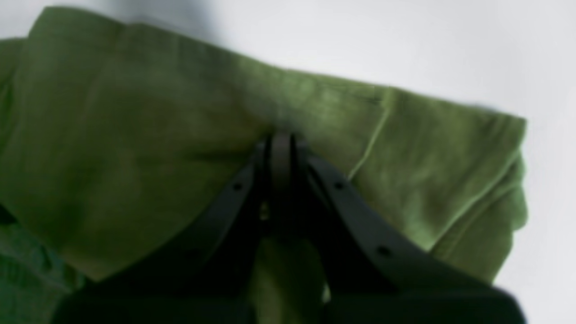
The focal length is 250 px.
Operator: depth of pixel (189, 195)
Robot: roughly 12.1 centimetres
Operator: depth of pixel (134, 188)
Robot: roughly 11.9 centimetres
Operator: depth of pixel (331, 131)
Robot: roughly 12.0 centimetres
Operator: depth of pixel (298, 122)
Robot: roughly 12.1 centimetres
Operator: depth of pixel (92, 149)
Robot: roughly 11.6 centimetres
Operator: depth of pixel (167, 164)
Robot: roughly 12.0 centimetres
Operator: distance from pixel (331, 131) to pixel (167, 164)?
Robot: roughly 8.2 centimetres
